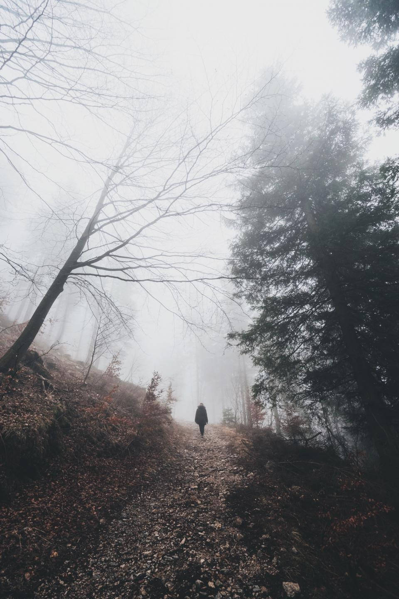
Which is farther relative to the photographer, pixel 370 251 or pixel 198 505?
pixel 370 251

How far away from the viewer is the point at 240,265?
7859mm

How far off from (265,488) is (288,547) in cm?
150

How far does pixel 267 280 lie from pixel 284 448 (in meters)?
4.72

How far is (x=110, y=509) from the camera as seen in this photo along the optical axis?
11.5 ft

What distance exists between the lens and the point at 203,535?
3092 millimetres

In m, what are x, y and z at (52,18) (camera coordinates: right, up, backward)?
(-2.16, 4.13, -3.11)

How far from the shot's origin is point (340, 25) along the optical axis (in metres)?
8.04

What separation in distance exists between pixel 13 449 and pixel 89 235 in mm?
5092

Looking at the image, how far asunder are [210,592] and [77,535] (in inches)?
73.6

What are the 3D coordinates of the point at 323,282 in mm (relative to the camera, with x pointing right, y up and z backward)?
(3658, 498, -6234)

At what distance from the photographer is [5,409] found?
392 cm

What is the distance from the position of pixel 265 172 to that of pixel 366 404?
8.24m

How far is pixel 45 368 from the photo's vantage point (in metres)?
6.22

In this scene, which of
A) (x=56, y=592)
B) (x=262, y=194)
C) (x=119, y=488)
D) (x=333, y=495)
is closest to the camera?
(x=56, y=592)

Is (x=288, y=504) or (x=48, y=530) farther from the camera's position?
(x=288, y=504)

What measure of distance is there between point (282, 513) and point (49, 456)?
4188 mm

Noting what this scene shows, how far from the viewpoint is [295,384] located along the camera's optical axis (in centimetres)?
615

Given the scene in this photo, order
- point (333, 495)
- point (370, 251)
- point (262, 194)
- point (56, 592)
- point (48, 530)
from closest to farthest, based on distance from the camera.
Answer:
point (56, 592), point (48, 530), point (333, 495), point (370, 251), point (262, 194)

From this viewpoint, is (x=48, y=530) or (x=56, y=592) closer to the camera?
(x=56, y=592)

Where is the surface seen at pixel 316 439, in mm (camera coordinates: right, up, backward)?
(3183, -3830, -5754)

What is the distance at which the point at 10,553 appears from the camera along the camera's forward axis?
7.74ft

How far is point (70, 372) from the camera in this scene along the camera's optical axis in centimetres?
898
